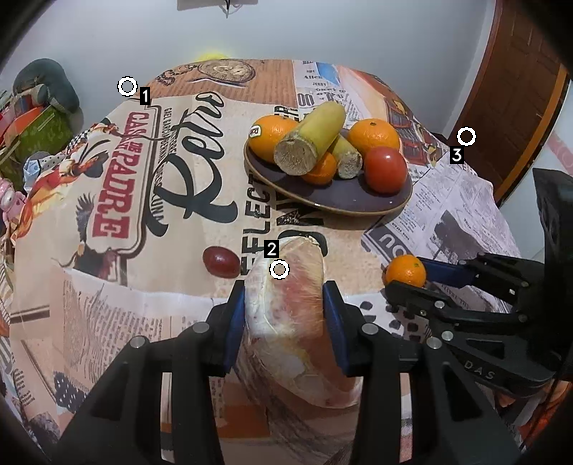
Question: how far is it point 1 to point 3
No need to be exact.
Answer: 263 cm.

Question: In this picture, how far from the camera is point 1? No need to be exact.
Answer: 79 cm.

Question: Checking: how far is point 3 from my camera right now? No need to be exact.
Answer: 140 cm.

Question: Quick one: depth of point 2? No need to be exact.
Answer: 11 cm.

